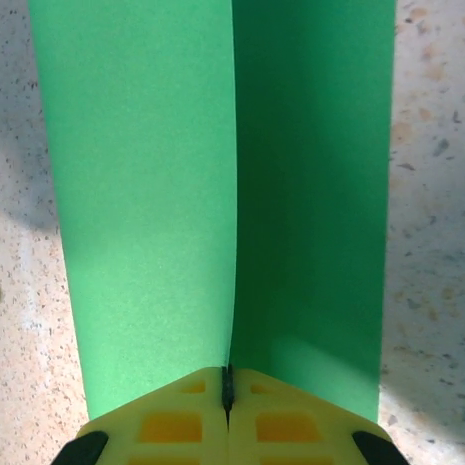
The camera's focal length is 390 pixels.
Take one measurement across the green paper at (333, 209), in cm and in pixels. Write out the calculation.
True span ≈ 3.8 cm
Edge pixels: (239, 209), (385, 210)
Span in pixels = sqrt((385 - 239)^2 + (210 - 209)^2) = 146 px
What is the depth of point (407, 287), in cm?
8.7
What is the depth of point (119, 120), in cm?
14.1
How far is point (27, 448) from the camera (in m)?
0.273
